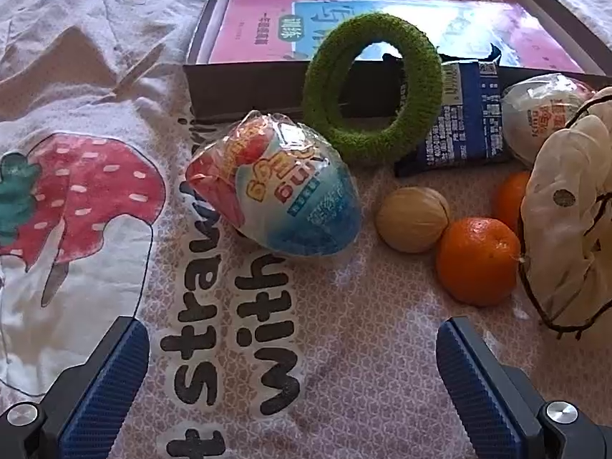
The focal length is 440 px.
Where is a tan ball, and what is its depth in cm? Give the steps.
Location: (411, 219)
Opposite edges: (395, 250), (429, 188)
Apparent size = √((429 - 395)² + (250 - 188)²) = 71 px
Actual size ≈ 3.1 cm
Distance = focal length × actual size / apparent size = 440 × 3.1 / 71 = 19.2 cm
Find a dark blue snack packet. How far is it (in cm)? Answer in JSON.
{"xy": [461, 129], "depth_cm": 21.2}
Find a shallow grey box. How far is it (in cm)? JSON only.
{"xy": [210, 87], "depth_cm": 24.3}
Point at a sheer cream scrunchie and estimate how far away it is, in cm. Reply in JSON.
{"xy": [597, 215], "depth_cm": 15.2}
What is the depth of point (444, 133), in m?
0.213
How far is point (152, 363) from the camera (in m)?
0.157
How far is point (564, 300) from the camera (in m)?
0.148
